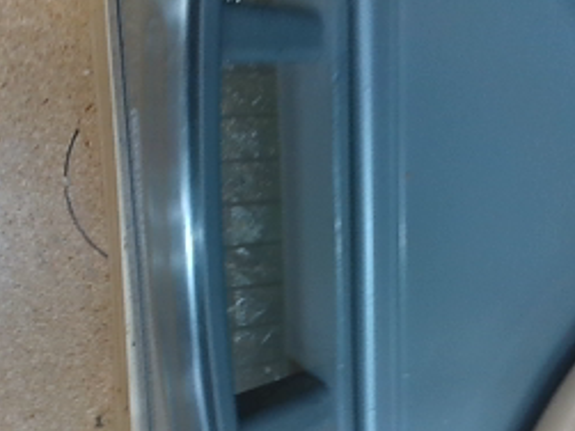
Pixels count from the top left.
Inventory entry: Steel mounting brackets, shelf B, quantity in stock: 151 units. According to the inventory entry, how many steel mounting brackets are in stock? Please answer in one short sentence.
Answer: There are 151 units in stock.
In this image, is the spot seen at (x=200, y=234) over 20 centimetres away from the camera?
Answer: Nope
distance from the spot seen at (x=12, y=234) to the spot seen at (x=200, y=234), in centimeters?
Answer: 26.7 centimetres
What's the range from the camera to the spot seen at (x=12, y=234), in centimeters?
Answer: 38.6 centimetres
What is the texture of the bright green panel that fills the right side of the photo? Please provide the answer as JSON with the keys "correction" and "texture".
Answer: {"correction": "The panel on the right side is blue-grey, not bright green.", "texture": "mostly smooth"}
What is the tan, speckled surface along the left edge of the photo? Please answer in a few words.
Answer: A wood-like board surface
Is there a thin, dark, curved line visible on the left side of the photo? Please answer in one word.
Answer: Yes
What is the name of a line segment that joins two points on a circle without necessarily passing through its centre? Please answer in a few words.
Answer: A chord
